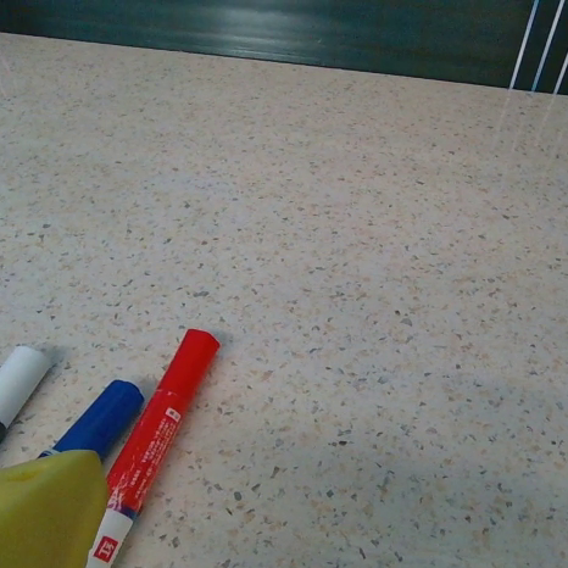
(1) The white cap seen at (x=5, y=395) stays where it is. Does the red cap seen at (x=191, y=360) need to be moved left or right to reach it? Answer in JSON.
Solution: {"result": "left"}
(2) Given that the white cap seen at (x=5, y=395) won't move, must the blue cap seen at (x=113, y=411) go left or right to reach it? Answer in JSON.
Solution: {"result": "left"}
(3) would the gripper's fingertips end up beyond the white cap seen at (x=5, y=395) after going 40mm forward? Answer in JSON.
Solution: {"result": false}
